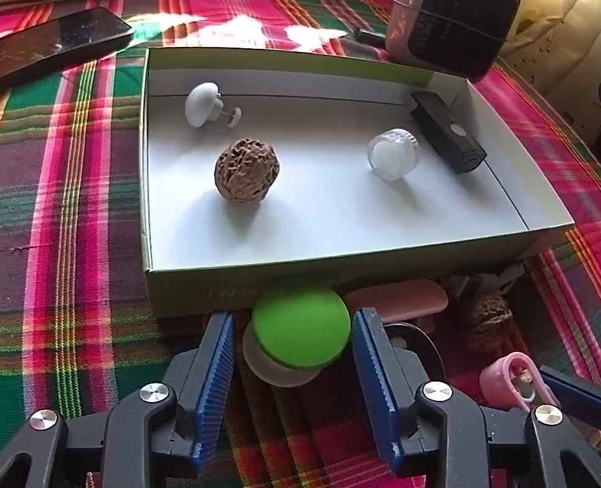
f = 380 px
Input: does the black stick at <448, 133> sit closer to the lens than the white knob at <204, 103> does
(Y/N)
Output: N
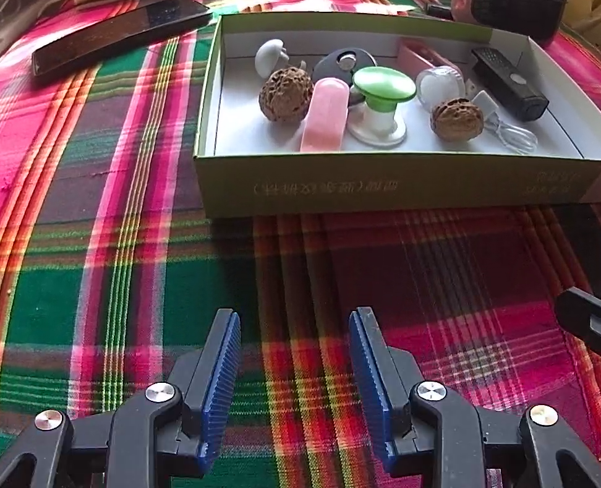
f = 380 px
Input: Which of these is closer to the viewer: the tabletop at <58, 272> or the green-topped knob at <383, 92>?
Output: The tabletop is the nearer one.
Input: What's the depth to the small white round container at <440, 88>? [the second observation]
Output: I'd say 20 cm.
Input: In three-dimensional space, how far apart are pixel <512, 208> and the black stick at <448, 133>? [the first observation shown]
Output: Looks like 7 cm.
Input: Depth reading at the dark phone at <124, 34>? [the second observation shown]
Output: The dark phone at <124, 34> sits about 25 cm away.
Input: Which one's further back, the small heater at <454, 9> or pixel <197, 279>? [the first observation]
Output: It would be the small heater at <454, 9>.
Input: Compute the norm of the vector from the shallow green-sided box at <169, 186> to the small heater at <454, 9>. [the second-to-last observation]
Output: My estimate is 28 cm.
